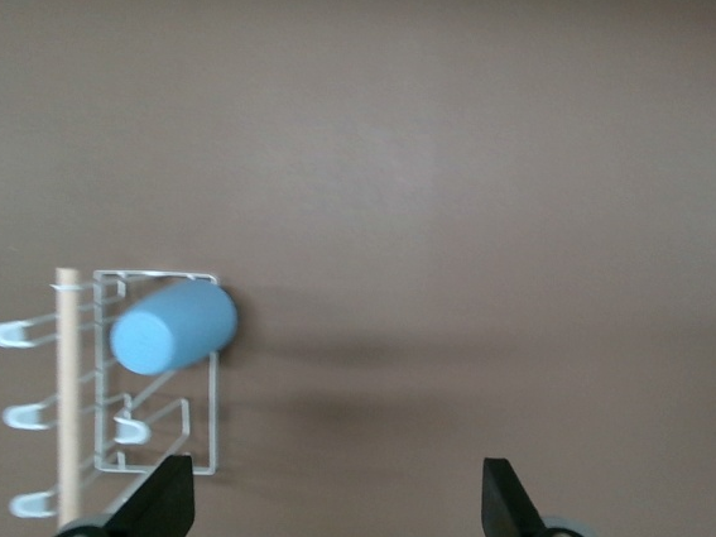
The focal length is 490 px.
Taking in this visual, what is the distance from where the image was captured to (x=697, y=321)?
0.533m

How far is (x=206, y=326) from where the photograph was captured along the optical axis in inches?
18.21

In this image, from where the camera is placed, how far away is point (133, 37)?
533mm

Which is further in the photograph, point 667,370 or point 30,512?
point 667,370

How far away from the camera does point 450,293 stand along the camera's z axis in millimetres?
539

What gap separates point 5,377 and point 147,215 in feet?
0.813

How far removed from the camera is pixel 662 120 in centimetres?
52.2

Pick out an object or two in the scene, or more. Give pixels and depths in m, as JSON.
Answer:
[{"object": "rack", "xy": [214, 415], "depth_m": 0.552}]

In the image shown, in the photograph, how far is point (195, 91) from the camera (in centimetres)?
53.5

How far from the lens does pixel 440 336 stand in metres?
0.542

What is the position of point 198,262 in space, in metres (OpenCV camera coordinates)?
(-0.175, -0.007, 0.545)

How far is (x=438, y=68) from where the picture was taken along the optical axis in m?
0.526

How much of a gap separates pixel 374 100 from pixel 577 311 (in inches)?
12.68

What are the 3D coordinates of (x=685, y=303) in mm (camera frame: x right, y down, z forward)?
(366, 40, 533)

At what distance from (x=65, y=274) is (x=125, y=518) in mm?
280

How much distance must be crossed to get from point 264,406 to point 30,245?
315 mm

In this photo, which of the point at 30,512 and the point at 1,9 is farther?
the point at 1,9
